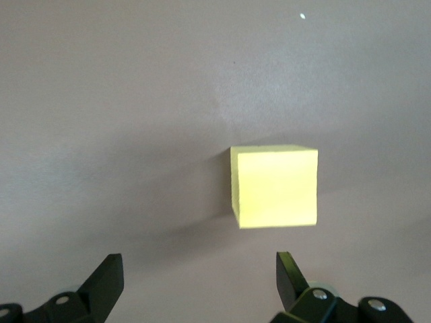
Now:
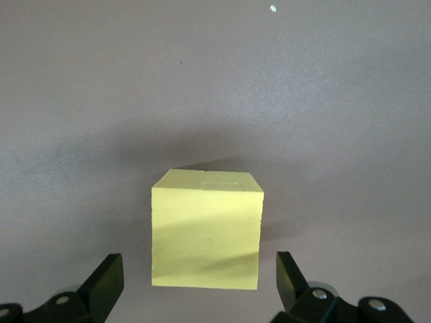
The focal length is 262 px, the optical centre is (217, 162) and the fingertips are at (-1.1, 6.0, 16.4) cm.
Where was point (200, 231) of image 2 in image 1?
[273, 183]
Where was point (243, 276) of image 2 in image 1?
[306, 214]
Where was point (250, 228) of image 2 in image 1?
[309, 178]
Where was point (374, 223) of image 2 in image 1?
[389, 178]
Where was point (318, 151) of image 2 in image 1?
[343, 123]
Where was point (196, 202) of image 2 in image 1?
[270, 162]
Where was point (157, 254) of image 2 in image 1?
[243, 204]
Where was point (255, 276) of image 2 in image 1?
[314, 213]
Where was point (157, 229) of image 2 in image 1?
[242, 185]
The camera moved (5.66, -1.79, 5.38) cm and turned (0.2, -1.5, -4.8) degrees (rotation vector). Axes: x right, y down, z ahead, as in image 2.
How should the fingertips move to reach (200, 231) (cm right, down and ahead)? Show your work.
Same point in image 1: (273, 183)
Lens distortion: small
Corrected for the turn = (273, 183) rotated by (-0.2, 1.5, 4.8) degrees = (278, 189)
Parallax in x = 278 - 200 = 78 px
Pixels from centre = 278 - 217 = 61 px
Depth = (focal length * move right - pixels from centre * move ahead) / parallax = (262 * 5.66 - 61 * 5.38) / 78 = (1482.92 - 328.18) / 78 = 1154.74 / 78 = 14.8 cm
Right of the camera = (x - centre x) * depth / focal length = (200 - 217) * 14.8 / 262 = -1.0 cm
Down from the camera = (y - centre y) * depth / focal length = (231 - 162) * 14.8 / 262 = 3.9 cm
From the fingertips = (right, down, depth) - fingertips = (-1.0, 3.9, 14.8) - (-1.1, 6.0, 16.4) = (0.1, -2.1, -1.6) cm
Between the fingers? no
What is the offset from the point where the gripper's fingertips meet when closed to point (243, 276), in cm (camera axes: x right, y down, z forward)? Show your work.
Same point in image 1: (306, 214)
Lens distortion: small
Corrected for the turn = (306, 214) rotated by (-0.2, 1.5, 4.8) degrees = (309, 223)
Parallax in x = 309 - 243 = 66 px
Pixels from centre = 309 - 217 = 92 px
Depth = (focal length * move right - pixels from centre * move ahead) / parallax = (262 * 5.66 - 92 * 5.38) / 66 = (1482.92 - 494.96) / 66 = 987.96 / 66 = 15.0 cm
Right of the camera = (x - centre x) * depth / focal length = (243 - 217) * 15.0 / 262 = 1.5 cm
Down from the camera = (y - centre y) * depth / focal length = (276 - 162) * 15.0 / 262 = 6.5 cm
From the fingertips = (right, down, depth) - fingertips = (1.5, 6.5, 15.0) - (-1.1, 6.0, 16.4) = (2.6, 0.5, -1.4) cm
Between the fingers? maybe
